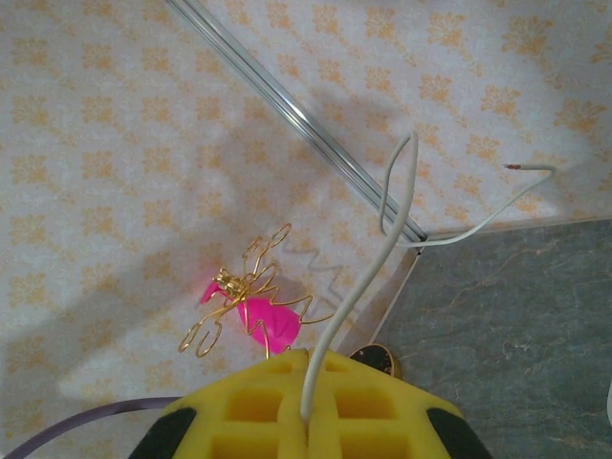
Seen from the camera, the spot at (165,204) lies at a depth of 0.66 meters.
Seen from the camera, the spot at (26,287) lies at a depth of 0.56 meters.
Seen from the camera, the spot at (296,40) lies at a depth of 0.63 meters.
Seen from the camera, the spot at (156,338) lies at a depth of 0.64 meters.
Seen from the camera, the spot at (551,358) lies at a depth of 0.45 meters.
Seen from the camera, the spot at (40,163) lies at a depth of 0.59 meters.
